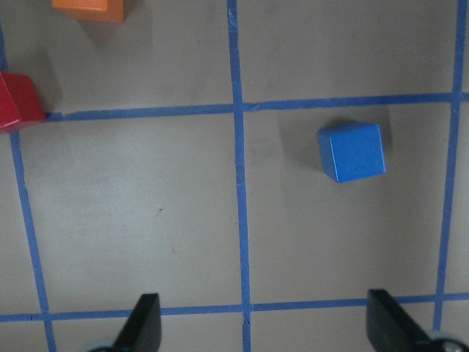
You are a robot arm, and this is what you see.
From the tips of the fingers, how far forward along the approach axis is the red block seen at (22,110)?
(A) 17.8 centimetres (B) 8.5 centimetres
A
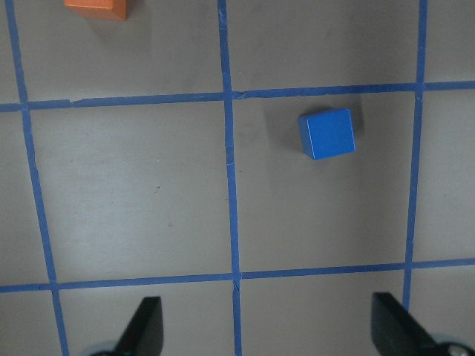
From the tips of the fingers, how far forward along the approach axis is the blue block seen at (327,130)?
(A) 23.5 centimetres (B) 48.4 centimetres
A
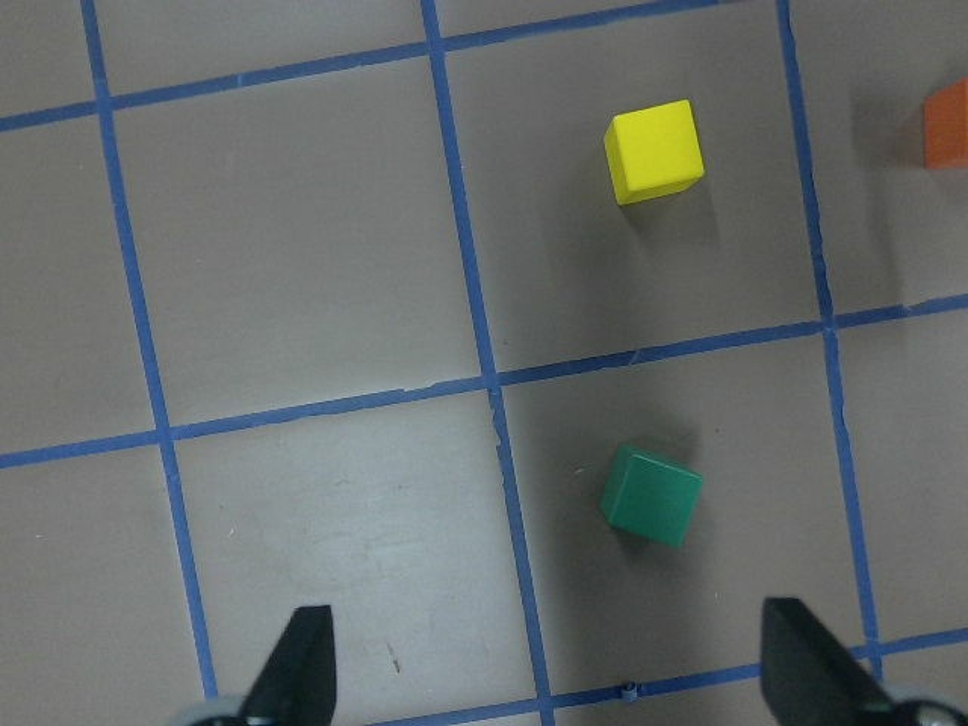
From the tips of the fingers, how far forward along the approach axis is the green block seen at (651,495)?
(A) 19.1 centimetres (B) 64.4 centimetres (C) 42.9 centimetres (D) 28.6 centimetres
D
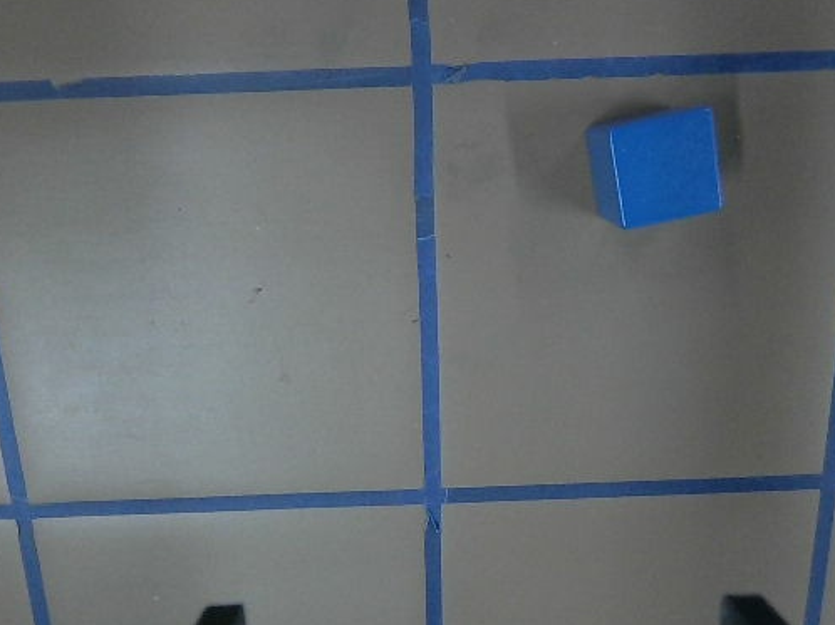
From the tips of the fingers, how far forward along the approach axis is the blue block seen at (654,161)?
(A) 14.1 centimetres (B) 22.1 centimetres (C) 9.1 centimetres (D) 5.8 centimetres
B
